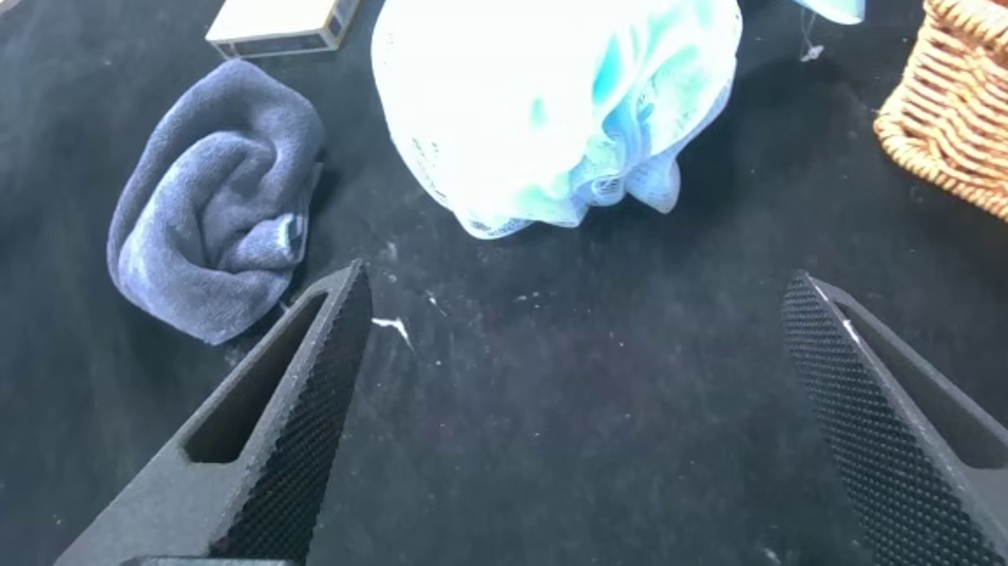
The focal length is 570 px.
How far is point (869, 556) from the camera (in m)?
0.166
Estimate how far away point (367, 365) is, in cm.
24.8
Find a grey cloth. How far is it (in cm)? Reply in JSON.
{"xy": [207, 238], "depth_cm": 26.2}
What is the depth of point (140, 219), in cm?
26.1
